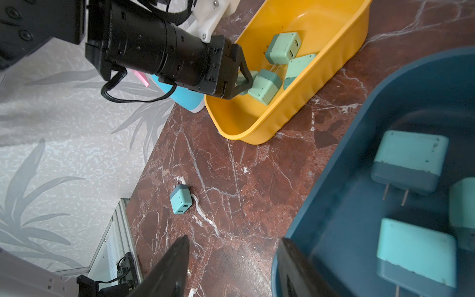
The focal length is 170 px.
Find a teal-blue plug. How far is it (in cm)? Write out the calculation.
Location: (180, 196)
Edges: (170, 201), (191, 196)
Size in pixels = sqrt((191 - 170)**2 + (201 - 196)**2) = 22 px
Physical size ~ 4.5 cm
Depth = focal length * physical size / size in pixels = 170 * 4.5 / 22 = 34.8 cm
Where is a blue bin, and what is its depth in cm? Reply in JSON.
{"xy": [423, 100], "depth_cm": 15.6}
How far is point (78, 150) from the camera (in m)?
0.49
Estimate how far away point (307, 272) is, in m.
0.07
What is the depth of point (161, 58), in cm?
17.7
